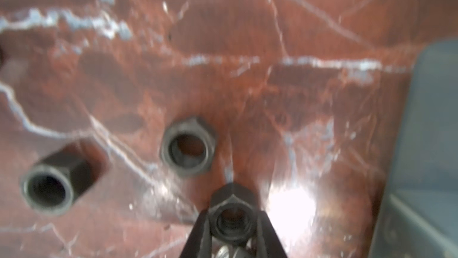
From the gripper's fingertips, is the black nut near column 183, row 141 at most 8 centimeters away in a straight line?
yes

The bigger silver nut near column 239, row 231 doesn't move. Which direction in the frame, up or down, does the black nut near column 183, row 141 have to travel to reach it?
down

